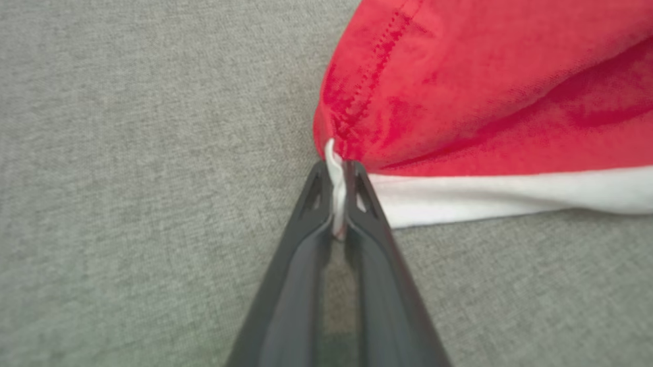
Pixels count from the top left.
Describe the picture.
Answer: A dark two-fingered gripper pinches the white edge of a piece of red cloth lying on a grey fabric-like surface.
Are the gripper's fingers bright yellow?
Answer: No, the gripper's fingers are dark grey.
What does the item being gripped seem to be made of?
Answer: Soft fabric
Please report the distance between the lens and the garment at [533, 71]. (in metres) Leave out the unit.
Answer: 0.098
